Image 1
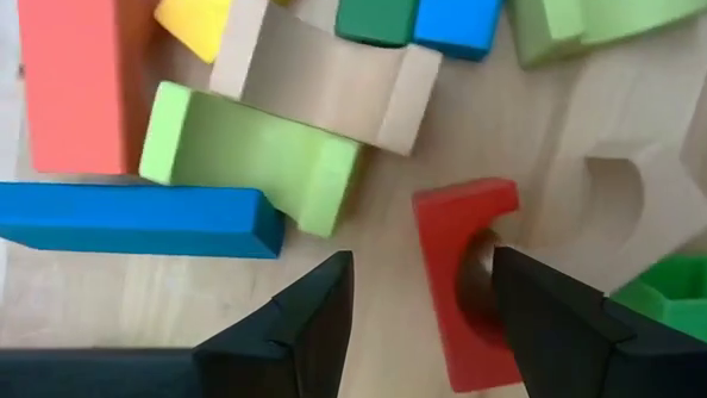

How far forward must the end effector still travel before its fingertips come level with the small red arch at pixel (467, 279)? 6 mm
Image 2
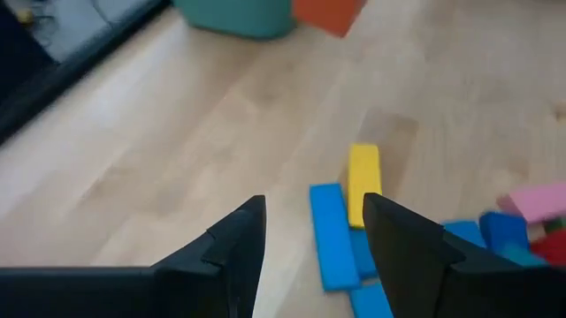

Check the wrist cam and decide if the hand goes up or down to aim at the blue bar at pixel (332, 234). Down
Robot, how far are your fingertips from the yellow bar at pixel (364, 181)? 125 mm
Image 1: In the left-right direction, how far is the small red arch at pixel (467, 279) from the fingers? 15 mm to the right
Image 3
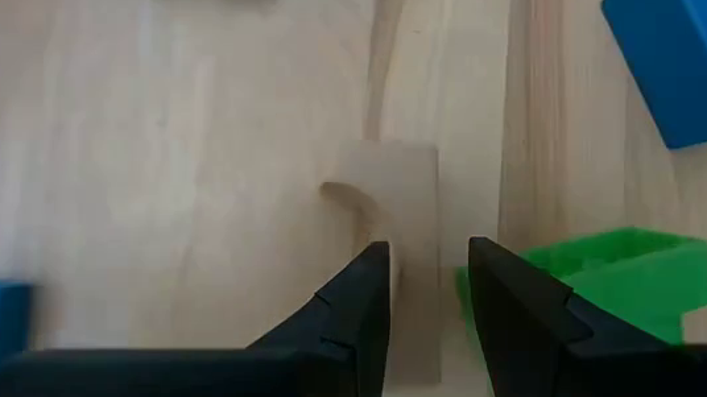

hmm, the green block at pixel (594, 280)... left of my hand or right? Right
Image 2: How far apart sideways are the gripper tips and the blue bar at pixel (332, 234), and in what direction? 22 mm to the right
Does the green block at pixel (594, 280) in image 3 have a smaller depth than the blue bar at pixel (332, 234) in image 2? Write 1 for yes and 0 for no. 1
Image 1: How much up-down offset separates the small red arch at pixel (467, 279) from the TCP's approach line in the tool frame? 6 mm down
